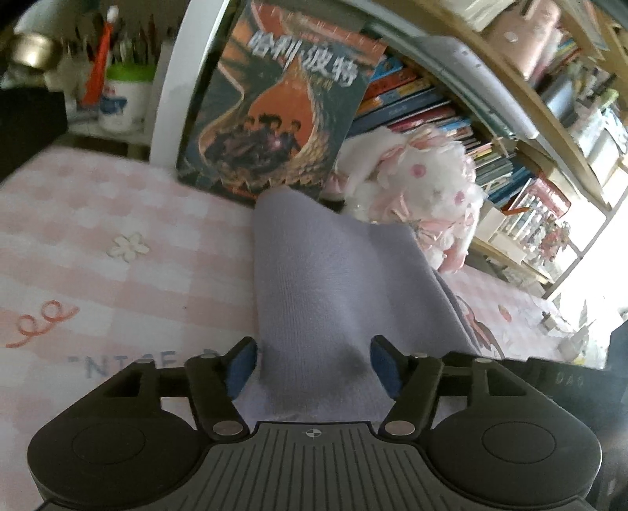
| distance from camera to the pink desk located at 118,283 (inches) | 7.3 |
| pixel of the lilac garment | 338,283 |
